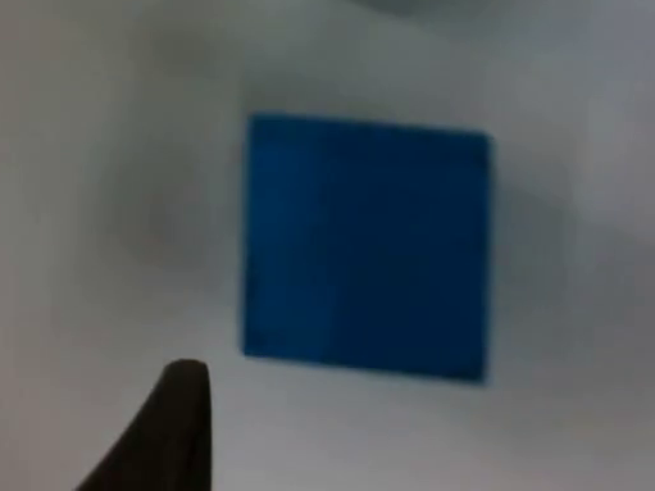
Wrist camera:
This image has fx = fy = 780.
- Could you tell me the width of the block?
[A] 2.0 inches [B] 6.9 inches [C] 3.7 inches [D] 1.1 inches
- A
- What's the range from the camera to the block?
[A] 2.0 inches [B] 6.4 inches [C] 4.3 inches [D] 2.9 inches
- B
